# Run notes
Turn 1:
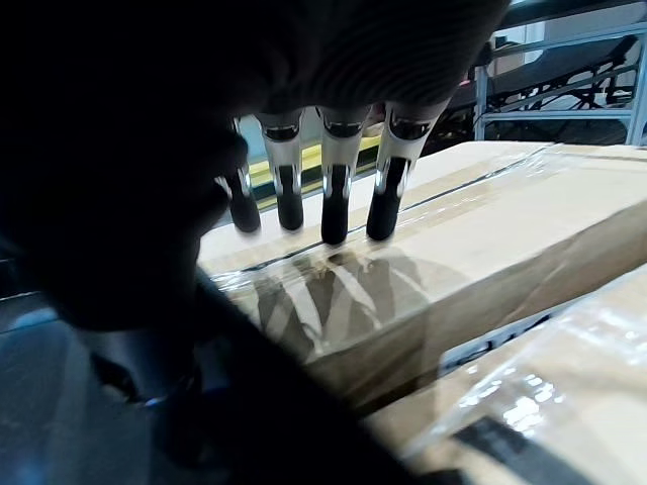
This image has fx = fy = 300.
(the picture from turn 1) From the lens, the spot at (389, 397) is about 4.0 in away.
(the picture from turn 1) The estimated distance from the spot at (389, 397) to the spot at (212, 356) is 2.4 in.
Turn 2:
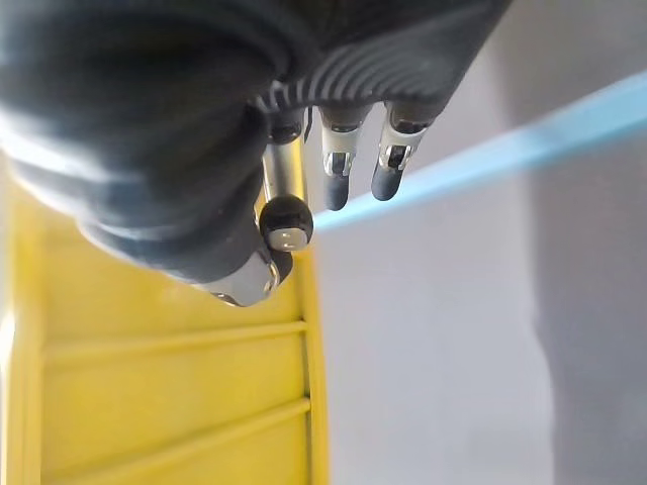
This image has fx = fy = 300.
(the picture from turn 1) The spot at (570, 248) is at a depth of 4.7 in.
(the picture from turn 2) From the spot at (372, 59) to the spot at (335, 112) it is 2.2 in.
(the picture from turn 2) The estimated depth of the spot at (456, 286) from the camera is 18.2 in.
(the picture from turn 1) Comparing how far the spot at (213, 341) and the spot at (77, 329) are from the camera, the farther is the spot at (213, 341).
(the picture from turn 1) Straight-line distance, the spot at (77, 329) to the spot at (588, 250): 6.8 in.
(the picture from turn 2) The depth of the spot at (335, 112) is 4.7 in.
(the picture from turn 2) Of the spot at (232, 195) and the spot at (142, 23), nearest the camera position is the spot at (142, 23).
